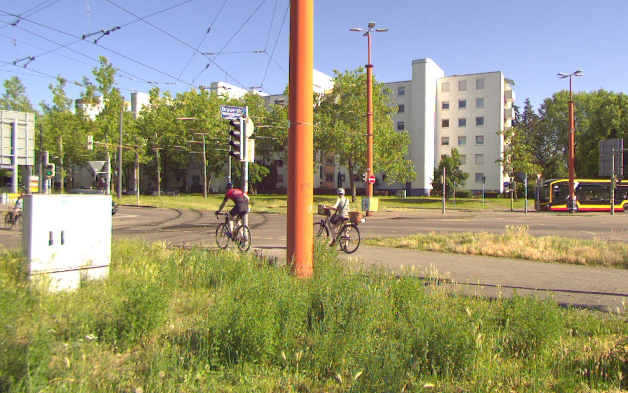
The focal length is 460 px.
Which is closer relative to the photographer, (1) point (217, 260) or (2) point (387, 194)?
(1) point (217, 260)

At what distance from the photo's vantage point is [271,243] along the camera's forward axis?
517 inches

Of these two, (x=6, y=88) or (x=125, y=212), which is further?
(x=6, y=88)

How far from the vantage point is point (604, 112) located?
74.2m

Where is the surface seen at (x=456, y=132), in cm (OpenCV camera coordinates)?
(2244, -971, 7146)

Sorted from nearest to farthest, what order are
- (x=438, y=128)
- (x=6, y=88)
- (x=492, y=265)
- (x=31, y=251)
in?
(x=31, y=251) < (x=492, y=265) < (x=6, y=88) < (x=438, y=128)

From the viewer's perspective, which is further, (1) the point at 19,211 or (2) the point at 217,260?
(2) the point at 217,260

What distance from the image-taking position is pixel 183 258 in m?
7.91

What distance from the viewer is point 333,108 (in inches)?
2155

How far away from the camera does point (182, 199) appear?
4683 cm

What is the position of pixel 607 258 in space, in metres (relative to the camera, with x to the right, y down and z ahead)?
(6.43, 1.31, 9.94)

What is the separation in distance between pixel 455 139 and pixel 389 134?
21973 millimetres

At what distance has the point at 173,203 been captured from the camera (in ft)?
134

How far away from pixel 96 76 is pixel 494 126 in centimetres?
5392

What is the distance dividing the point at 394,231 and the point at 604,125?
240 feet

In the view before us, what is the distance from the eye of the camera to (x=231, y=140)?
12634mm

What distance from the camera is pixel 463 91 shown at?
70.8m

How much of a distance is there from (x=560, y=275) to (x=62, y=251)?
828cm

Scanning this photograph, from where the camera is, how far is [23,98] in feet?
184

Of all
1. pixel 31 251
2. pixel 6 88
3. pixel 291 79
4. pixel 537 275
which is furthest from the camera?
pixel 6 88

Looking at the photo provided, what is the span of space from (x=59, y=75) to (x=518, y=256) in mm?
53650

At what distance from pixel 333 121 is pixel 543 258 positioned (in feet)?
139

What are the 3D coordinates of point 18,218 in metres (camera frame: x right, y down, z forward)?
(-4.26, 0.31, 6.77)
